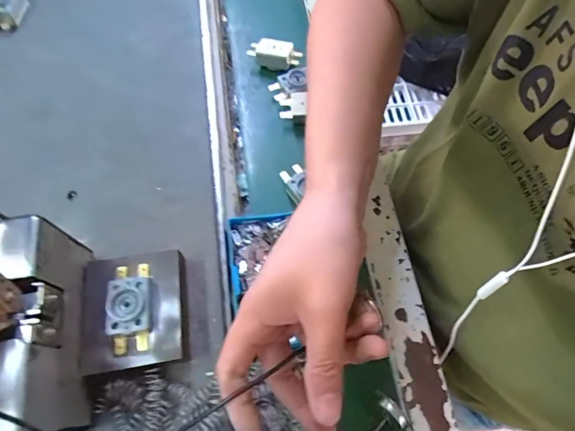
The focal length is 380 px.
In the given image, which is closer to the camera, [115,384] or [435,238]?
[115,384]

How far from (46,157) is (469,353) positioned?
0.416 meters

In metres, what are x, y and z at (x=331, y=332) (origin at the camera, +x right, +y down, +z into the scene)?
(0.023, 0.061, 0.198)

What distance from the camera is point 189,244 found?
32.5cm

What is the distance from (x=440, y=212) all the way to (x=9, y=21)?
46.7cm

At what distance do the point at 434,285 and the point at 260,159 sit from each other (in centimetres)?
21.2

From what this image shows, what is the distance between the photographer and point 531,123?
0.242 m

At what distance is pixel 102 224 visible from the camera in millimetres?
332

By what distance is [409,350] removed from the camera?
316mm

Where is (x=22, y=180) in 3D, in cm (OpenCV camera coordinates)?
(-23.4, -3.1, 35.7)

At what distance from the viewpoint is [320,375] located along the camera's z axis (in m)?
0.199

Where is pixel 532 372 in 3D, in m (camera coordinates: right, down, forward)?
(0.176, 0.113, 0.264)

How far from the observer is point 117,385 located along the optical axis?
26.6 centimetres

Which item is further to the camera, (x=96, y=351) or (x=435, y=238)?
(x=435, y=238)

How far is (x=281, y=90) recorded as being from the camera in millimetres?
419

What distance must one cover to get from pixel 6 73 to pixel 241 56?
0.234m

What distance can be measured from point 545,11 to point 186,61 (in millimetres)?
311

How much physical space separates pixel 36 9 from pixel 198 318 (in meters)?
0.387

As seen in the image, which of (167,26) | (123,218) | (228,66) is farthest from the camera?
(228,66)

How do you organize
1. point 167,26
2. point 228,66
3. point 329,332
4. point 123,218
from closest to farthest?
1. point 329,332
2. point 123,218
3. point 167,26
4. point 228,66

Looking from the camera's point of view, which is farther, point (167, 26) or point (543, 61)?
point (167, 26)

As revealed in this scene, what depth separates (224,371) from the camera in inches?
8.78

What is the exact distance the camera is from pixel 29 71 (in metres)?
0.396
